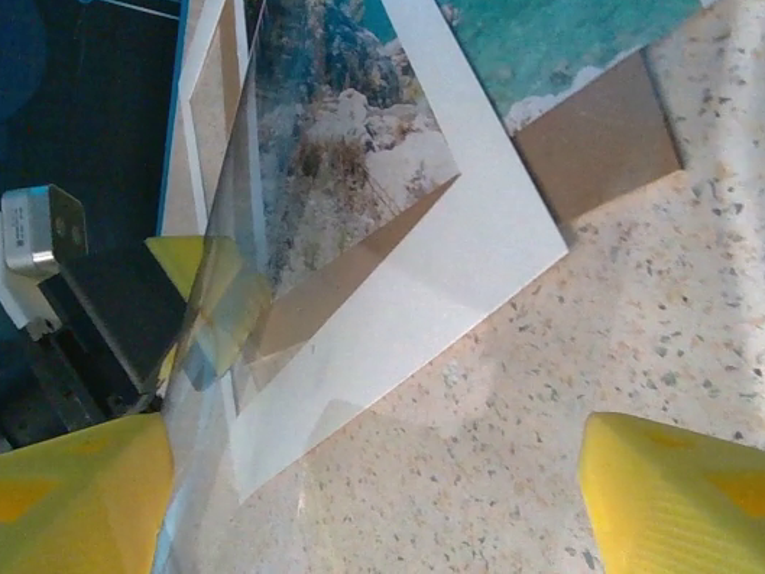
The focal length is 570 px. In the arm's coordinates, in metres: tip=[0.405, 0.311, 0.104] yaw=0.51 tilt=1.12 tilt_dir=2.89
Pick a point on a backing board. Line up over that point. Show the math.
Backing board: at (602, 140)
Spot straight below the gripper: (669, 408)
Gap right in the image: about -0.010 m
Gap up in the image: about 0.073 m
Image right, in the arm's axes = (cos(yaw), sin(yaw)) = (cos(0.51), sin(0.51)) = (0.873, 0.488)
Image up, in the arm's axes = (-sin(yaw), cos(yaw)) = (-0.488, 0.873)
Move = gap right * image right + gap up * image up = -0.010 * (0.873, 0.488) + 0.073 * (-0.488, 0.873) = (-0.044, 0.059) m
Goal = tip + move = (0.405, 0.311) + (-0.044, 0.059) = (0.361, 0.370) m
Length of the move = sqrt((-0.044)^2 + 0.059^2) = 0.074 m
Lined up already (within 0.02 m)? 0.074 >= 0.02, so no
